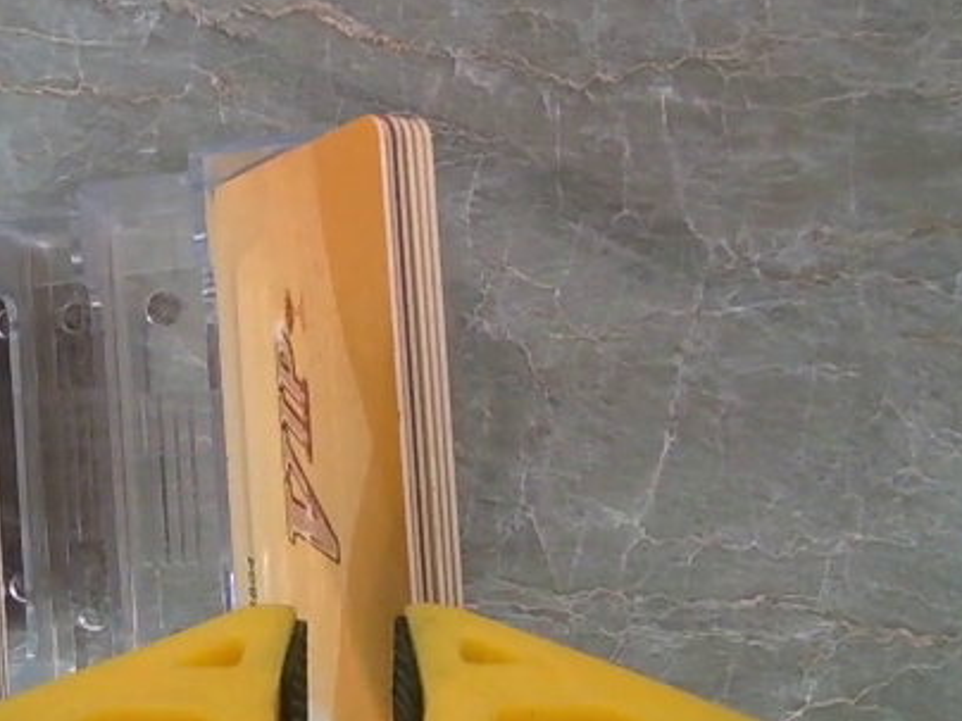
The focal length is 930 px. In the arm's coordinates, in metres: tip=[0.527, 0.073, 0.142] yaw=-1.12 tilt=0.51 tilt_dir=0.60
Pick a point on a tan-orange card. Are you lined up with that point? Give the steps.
Tan-orange card: pixel (329, 400)
Where the gripper would land: (361, 616)
Gap right in the picture ≈ -0.004 m
Gap up in the picture ≈ 0.024 m
Picture right, in the arm's axes = (cos(yaw), sin(yaw)) = (cos(-1.12), sin(-1.12)) = (0.436, -0.900)
Picture up, in the arm's axes = (-sin(yaw), cos(yaw)) = (0.900, 0.436)
Move = gap right × picture right + gap up × picture up = -0.004 × (0.436, -0.900) + 0.024 × (0.900, 0.436) = (0.020, 0.014) m
Target = tip + move = (0.527, 0.073) + (0.020, 0.014) = (0.547, 0.087) m
Length of the move = √(0.020² + 0.014²) = 0.024 m
Lined up (within 0.02 m)? 0.024 ≥ 0.02, so no
